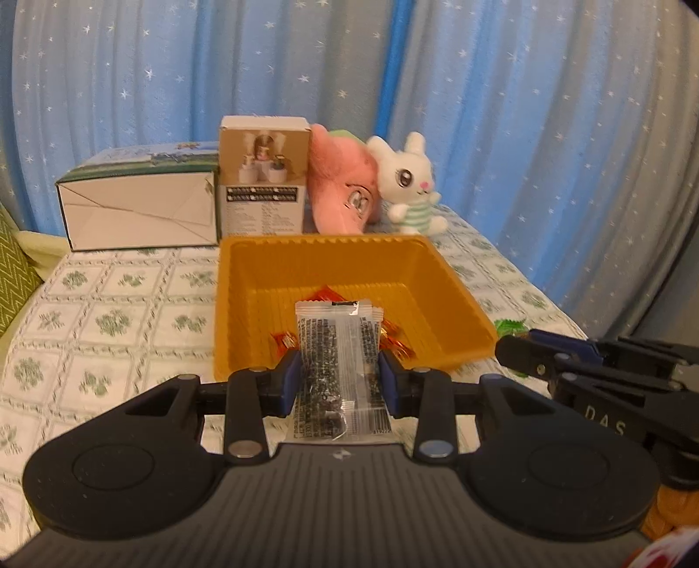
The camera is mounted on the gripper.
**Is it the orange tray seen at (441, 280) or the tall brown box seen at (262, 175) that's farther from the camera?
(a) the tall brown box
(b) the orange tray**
(a) the tall brown box

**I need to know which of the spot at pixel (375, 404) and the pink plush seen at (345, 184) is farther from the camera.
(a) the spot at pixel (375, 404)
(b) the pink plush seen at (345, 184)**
(b) the pink plush seen at (345, 184)

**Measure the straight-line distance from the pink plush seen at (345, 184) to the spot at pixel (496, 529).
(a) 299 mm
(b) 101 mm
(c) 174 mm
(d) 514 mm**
(d) 514 mm

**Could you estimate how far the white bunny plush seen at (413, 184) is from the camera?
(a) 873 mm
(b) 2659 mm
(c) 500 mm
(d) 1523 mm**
(c) 500 mm

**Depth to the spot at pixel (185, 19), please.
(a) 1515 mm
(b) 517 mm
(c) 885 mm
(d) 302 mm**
(b) 517 mm

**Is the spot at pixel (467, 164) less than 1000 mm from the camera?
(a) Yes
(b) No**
(a) Yes

